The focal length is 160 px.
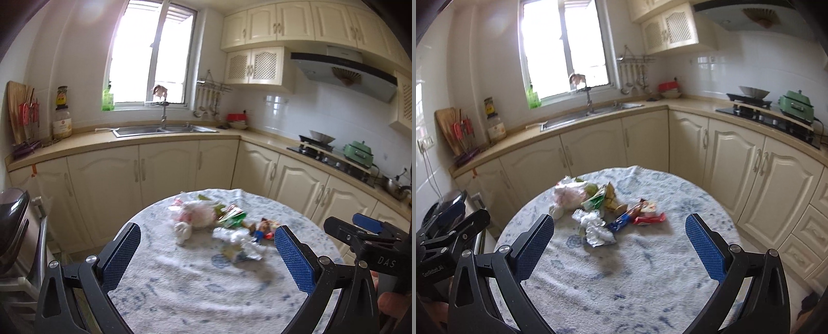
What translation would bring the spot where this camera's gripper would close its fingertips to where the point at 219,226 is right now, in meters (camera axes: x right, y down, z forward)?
(0.031, 0.069, 0.235)

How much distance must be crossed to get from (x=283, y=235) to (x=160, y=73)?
174.2cm

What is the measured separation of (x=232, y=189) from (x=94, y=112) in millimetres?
1427

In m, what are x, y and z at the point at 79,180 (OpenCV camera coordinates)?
(-0.710, -0.011, 0.719)

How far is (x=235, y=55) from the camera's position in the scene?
1437 mm

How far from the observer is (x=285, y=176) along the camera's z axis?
1.132 m

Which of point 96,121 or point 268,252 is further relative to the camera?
point 96,121

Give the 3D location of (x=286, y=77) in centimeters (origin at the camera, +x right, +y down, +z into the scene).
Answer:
(78.9, -101.1, 120.5)

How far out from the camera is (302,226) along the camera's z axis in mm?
394

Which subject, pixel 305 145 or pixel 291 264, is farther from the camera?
pixel 305 145

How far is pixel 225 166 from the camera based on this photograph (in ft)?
4.658

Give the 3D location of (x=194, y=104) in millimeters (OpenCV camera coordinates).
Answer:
(-113, -824, 1592)

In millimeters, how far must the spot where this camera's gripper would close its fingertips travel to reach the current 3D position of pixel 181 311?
160

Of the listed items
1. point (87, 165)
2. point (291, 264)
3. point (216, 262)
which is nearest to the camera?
point (291, 264)

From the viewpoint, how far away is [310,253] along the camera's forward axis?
0.073 metres

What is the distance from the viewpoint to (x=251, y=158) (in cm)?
134.0

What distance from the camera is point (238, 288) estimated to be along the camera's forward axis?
0.742 ft

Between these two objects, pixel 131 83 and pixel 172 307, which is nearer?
pixel 172 307

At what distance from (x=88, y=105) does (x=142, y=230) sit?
1238 millimetres

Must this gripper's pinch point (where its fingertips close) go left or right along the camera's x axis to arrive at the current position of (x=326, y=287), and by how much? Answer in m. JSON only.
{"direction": "right", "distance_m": 0.054}

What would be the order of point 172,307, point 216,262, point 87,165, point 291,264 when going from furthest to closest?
point 87,165, point 216,262, point 172,307, point 291,264

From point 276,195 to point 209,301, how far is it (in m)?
1.171

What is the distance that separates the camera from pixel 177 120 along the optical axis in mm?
1530

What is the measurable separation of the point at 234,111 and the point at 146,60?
122.8cm

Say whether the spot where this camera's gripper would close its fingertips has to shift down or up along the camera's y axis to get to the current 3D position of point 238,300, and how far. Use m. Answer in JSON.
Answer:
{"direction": "down", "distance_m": 0.150}

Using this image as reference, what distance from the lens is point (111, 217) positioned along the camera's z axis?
3.076ft

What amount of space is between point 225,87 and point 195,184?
1.261 meters
